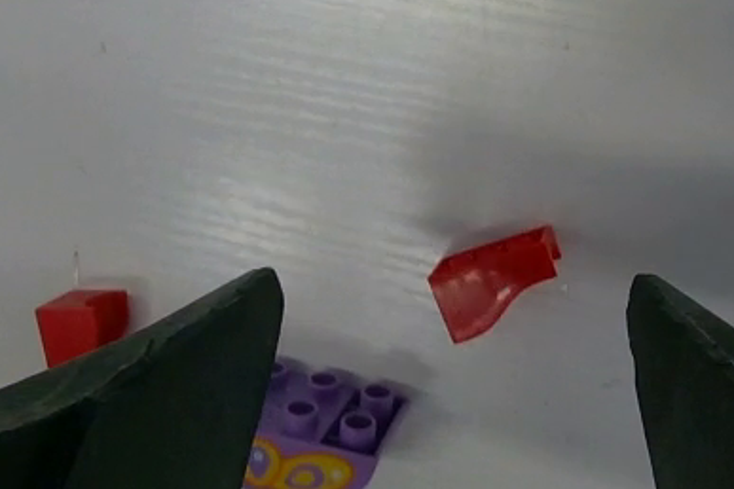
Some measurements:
<question>If a scanner bar swept this photo starting at its right side, which would it pass over sooner, the small red wedge at [497, 279] or the purple arch brick at [311, 436]?</question>
<answer>the small red wedge</answer>
<question>If you index the photo as a matrix with rows counted from the top, does the purple arch brick at [311, 436] sit in an earlier row than the small red wedge at [497, 279]?</question>
<answer>no</answer>
<question>Which side edge of the frame is the small red wedge at [497, 279] farthest from: right or left?</question>
<answer>left</answer>
<question>Treating the image as a 2D array with row 0 at the bottom, is the small red wedge at [497, 279] in a lower-numbered row than the purple arch brick at [311, 436]?</question>
<answer>no</answer>
